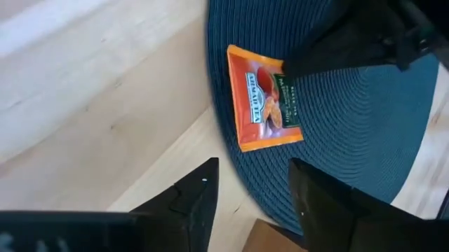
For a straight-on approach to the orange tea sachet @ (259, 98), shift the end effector 0.015 metres right and 0.018 metres up.
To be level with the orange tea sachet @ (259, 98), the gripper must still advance 0.074 metres.
